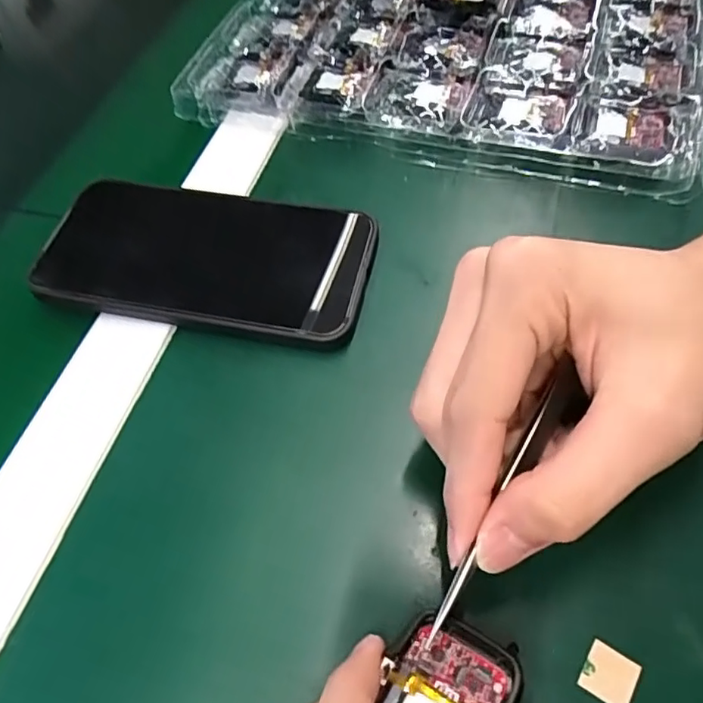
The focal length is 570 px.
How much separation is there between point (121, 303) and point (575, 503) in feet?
0.696

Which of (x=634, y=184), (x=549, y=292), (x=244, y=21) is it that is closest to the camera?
(x=549, y=292)

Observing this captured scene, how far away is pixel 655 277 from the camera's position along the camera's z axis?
0.178m

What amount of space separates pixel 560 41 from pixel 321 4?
157mm

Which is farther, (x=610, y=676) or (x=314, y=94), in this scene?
(x=314, y=94)

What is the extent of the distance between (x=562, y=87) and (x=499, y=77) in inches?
1.35

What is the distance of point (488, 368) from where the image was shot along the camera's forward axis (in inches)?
6.61

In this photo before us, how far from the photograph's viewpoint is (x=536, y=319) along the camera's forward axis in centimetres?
16.5

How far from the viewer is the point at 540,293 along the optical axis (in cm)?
16.5

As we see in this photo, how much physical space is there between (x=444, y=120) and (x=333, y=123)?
0.062m

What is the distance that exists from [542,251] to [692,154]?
17.2 cm

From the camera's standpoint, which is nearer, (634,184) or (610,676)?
(610,676)

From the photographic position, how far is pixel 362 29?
35.2cm

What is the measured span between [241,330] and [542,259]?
0.139 meters

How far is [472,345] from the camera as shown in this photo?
17.4 centimetres

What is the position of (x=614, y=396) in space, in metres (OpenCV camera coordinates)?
(0.075, 0.013, 0.161)

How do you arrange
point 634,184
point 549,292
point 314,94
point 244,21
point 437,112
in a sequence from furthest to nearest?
1. point 244,21
2. point 314,94
3. point 437,112
4. point 634,184
5. point 549,292

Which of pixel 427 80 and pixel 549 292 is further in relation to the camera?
pixel 427 80

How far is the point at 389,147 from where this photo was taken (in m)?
0.306

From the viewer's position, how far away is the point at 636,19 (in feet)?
1.094

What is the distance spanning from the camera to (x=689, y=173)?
0.278 meters

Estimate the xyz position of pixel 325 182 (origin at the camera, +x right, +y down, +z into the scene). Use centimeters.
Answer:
(-1.5, -9.9, 33.3)

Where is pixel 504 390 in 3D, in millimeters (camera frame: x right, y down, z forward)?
(45, 11, 166)
